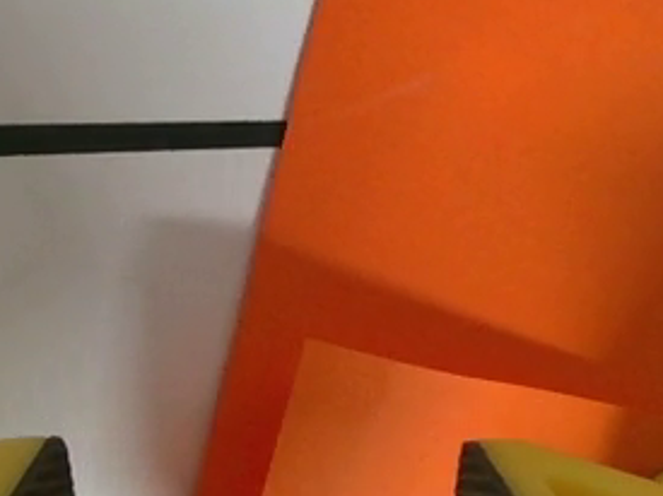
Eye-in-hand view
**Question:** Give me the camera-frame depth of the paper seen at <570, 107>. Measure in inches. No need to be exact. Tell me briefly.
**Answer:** I'd say 7 in.

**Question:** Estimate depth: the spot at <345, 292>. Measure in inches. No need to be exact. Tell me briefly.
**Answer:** About 6 in from the camera.

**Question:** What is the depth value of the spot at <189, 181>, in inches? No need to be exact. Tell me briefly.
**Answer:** Depth: 5 in.

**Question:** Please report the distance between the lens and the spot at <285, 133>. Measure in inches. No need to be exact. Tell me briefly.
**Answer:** Close to 6 in.

